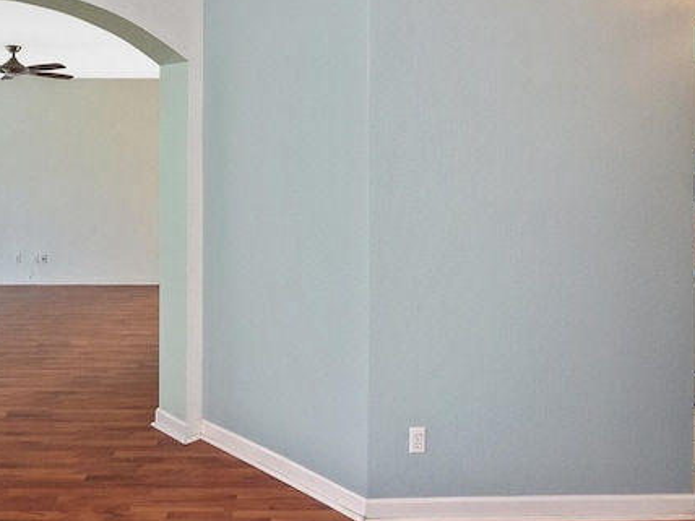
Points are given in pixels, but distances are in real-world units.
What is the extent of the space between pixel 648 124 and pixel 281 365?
1.92 m

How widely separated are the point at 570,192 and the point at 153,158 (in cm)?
711

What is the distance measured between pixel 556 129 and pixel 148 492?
7.78ft

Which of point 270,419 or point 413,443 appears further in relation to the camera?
point 270,419

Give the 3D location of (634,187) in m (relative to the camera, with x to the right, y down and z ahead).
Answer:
(1.16, -0.30, 2.69)

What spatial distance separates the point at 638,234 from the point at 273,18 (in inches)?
74.0

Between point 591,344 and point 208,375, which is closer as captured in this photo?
point 591,344

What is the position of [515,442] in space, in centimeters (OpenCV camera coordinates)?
(69, 74, 276)

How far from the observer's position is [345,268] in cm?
280

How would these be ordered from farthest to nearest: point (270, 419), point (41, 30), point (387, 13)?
point (41, 30) > point (270, 419) > point (387, 13)

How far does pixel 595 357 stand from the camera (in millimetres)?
2736

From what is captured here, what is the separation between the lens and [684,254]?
2.73 metres

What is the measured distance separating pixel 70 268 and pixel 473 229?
7426mm

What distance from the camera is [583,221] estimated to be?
269cm

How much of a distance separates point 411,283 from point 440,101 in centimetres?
74

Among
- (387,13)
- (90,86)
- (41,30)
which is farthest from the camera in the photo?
(90,86)

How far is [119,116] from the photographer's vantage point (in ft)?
28.6

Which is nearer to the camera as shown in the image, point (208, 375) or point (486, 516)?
point (486, 516)

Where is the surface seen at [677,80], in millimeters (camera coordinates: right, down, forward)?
(1340, -731, 2671)

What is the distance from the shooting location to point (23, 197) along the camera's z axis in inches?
344

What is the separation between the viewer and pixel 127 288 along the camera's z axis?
28.3ft

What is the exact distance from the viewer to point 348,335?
2.81m

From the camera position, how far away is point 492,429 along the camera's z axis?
275 cm
